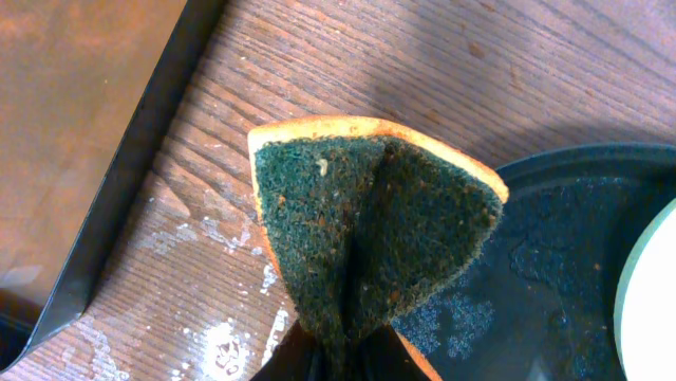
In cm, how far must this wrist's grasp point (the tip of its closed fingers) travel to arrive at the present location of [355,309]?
2.2

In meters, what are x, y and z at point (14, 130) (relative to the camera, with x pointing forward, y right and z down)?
(0.190, -0.183, -0.034)

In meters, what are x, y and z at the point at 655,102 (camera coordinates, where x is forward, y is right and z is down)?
(0.206, 0.191, -0.054)

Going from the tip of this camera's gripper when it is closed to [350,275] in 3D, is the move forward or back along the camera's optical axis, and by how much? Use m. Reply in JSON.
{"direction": "back", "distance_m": 0.018}

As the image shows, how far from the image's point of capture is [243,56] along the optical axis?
0.657 ft

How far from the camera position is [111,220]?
0.175 m

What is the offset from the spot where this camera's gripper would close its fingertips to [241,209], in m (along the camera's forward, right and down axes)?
(0.100, -0.056, -0.024)

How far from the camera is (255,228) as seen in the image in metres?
0.195

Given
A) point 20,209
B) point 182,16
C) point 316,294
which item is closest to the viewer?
point 316,294

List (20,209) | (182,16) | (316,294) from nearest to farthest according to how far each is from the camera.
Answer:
1. (316,294)
2. (182,16)
3. (20,209)

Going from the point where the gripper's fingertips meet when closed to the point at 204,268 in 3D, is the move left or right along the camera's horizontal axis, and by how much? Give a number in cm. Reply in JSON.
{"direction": "left", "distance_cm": 7.6}

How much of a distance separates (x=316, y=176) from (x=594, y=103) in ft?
0.696

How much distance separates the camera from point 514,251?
19.3 centimetres

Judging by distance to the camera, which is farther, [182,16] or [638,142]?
[638,142]

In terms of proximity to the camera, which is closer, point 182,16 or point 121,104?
point 182,16

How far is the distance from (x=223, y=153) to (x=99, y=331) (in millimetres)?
120

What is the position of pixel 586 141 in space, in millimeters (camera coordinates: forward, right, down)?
(203, 147, -30)

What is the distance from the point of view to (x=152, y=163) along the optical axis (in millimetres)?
195

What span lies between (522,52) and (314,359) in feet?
0.706

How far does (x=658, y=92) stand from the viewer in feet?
0.677

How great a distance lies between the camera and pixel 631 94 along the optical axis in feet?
0.675

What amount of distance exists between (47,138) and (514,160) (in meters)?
0.268

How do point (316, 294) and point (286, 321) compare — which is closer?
point (316, 294)

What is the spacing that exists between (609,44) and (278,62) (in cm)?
20.2

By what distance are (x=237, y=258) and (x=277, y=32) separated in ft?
0.438

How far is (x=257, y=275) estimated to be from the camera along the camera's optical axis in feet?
0.634

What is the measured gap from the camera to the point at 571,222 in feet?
0.638
